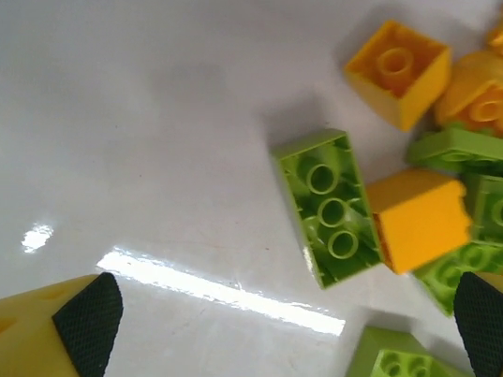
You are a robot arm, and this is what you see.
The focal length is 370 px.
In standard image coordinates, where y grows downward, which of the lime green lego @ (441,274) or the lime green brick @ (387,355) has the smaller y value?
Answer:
The lime green lego.
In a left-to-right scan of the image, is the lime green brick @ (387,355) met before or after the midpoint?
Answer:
After.
